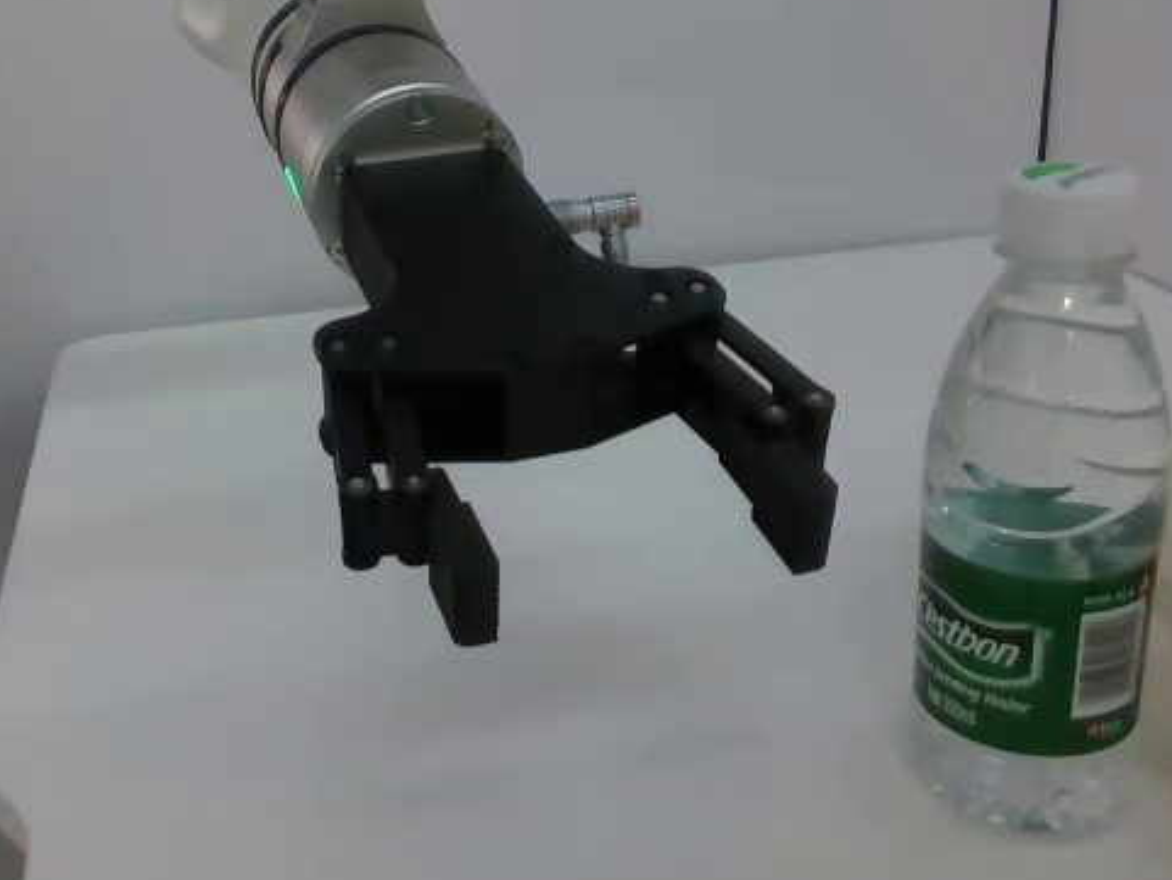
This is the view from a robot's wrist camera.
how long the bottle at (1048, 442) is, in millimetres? 178 mm
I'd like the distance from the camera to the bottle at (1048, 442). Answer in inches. 14.4 in
